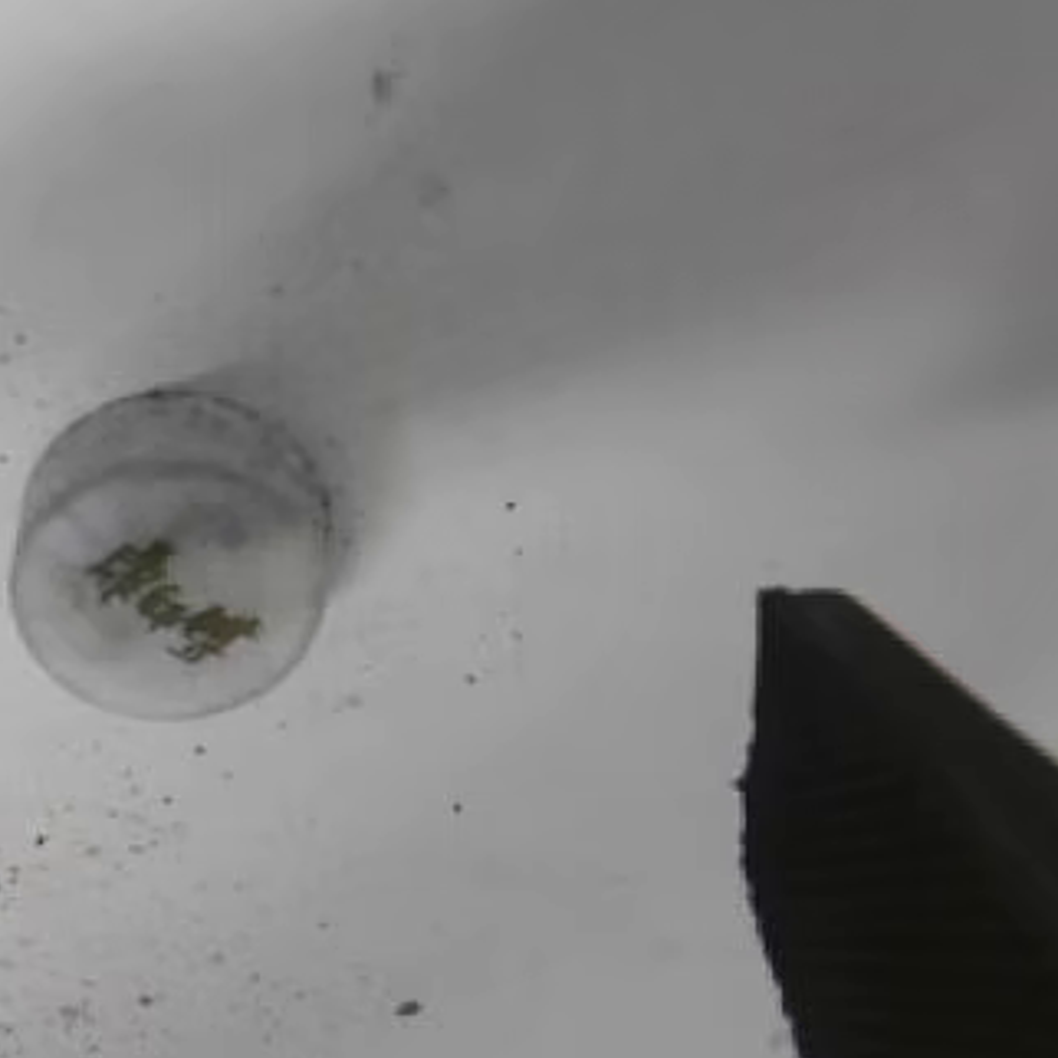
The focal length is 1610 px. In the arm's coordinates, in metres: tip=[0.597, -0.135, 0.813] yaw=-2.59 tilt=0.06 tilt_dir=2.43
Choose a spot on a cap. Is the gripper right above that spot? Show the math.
Cap: at (172, 553)
Going straight down, the gripper lands at: (344, 509)
Offset right in the picture ≈ -0.015 m
Offset up in the picture ≈ 0.000 m
Picture right, in the arm's axes = (cos(yaw), sin(yaw)) = (cos(-2.59), sin(-2.59)) = (-0.852, -0.524)
Picture up, in the arm's axes = (-sin(yaw), cos(yaw)) = (0.524, -0.852)
Move = offset right × picture right + offset up × picture up = -0.015 × (-0.852, -0.524) + 0.000 × (0.524, -0.852) = (0.013, 0.008) m
Goal = tip + move = (0.597, -0.135) + (0.013, 0.008) = (0.610, -0.127) m
Distance to move = √(0.013² + 0.008²) = 0.015 m
Lined up (within 0.02 m)? 0.015 < 0.02, so yes
